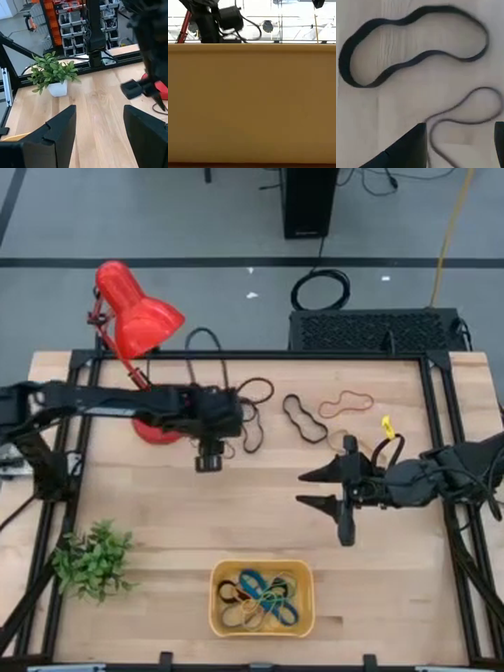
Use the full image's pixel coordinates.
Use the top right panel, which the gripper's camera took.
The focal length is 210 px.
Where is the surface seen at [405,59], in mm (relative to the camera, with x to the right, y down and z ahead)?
(-14, -23, 206)

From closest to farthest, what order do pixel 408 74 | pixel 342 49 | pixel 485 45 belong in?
pixel 485 45 < pixel 408 74 < pixel 342 49

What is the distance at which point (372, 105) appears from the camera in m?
0.216

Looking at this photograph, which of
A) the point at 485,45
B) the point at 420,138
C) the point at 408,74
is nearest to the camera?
the point at 420,138

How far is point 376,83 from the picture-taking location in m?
0.215

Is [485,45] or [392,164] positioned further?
[485,45]

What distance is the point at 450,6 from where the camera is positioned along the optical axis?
0.193m

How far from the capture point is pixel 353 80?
0.224m

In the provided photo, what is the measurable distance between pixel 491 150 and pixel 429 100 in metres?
0.069

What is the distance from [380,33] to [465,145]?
134 millimetres

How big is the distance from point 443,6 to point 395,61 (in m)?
0.067

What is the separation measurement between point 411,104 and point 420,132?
11.1cm

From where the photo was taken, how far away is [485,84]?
181mm

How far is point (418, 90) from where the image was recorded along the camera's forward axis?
0.659 feet

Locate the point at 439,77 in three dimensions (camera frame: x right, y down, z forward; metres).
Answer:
(0.018, -0.006, 0.195)

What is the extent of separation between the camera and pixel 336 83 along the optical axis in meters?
0.231

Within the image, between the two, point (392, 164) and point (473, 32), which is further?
point (473, 32)

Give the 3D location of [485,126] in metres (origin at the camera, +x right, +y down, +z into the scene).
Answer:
(0.057, 0.036, 0.179)

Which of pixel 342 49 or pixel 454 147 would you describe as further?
pixel 342 49

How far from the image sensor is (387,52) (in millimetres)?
213

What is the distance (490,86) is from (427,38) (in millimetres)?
72

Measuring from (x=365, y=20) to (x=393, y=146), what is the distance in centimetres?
17.3

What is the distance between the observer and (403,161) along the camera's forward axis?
0.218 feet
